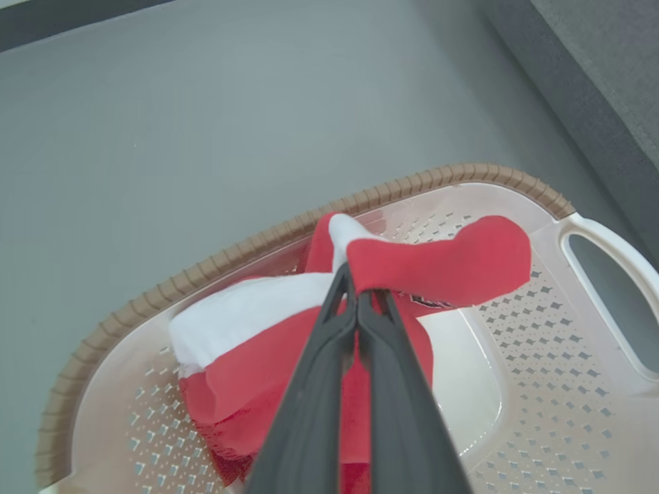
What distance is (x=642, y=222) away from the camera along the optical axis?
276 mm

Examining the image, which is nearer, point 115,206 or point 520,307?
point 520,307

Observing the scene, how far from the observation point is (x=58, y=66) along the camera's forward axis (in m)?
0.36

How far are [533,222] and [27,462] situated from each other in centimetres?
42.9

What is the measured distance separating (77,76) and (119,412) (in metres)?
0.35

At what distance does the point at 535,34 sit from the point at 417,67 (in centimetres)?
13.1

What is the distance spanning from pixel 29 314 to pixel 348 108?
363mm

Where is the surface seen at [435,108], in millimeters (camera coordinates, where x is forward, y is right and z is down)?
(381, 122, -161)

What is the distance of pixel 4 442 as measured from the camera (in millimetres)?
269

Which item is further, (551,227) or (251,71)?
(251,71)

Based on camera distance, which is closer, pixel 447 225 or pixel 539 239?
pixel 539 239

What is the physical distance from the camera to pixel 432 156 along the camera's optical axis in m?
0.37

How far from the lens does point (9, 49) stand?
0.36m

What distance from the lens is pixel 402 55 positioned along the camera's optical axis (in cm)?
39.6

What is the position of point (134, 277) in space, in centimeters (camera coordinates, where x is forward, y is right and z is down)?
(31.3, -17.7, 2.8)

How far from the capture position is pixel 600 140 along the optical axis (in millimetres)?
282

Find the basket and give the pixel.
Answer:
(224, 257)

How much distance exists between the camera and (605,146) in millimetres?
279
